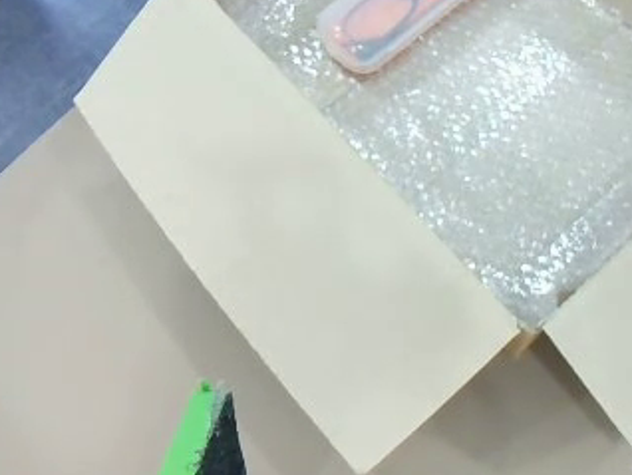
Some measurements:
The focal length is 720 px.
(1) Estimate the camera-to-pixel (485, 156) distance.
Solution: approximately 0.492 m
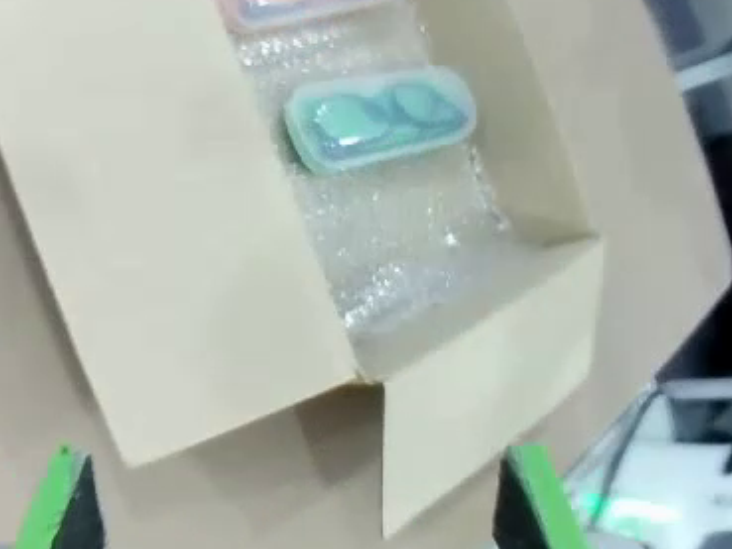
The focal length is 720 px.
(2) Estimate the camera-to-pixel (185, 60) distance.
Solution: approximately 0.347 m
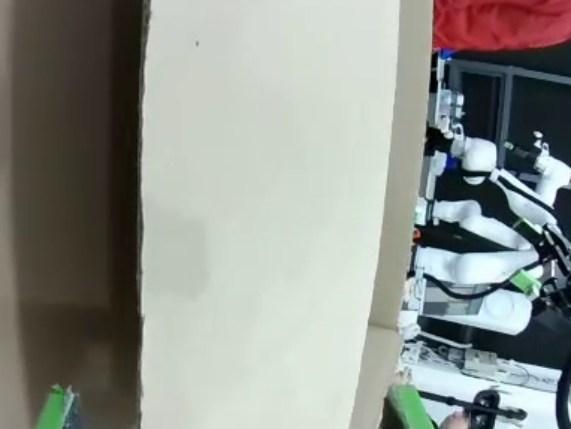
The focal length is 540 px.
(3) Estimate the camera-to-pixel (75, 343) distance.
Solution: approximately 0.202 m
